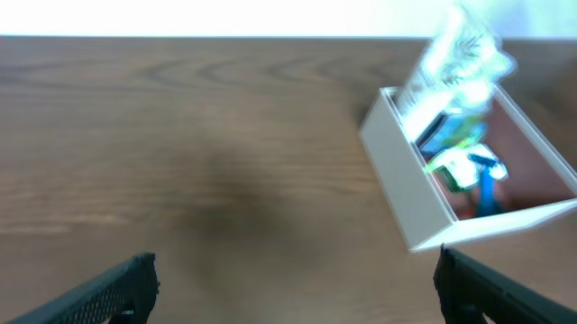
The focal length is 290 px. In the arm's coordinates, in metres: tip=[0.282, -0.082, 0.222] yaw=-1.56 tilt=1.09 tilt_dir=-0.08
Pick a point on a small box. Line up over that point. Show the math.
Small box: at (537, 190)
Spot straight below the gripper: below the image
Offset right in the image ≈ 0.358 m
Offset up in the image ≈ 0.168 m
Image right, in the arm's axes = (cos(yaw), sin(yaw)) = (cos(-1.56), sin(-1.56)) = (0.011, -1.000)
Image up, in the arm's axes = (-sin(yaw), cos(yaw)) = (1.000, 0.011)
Move = offset right × image right + offset up × image up = 0.358 × (0.011, -1.000) + 0.168 × (1.000, 0.011) = (0.172, -0.356) m
Target = tip + move = (0.282, -0.082) + (0.172, -0.356) = (0.454, -0.438) m
Distance to move = √(0.172² + (-0.356)²) = 0.395 m
Already lined up (within 0.02 m)? 0.395 ≥ 0.02, so no
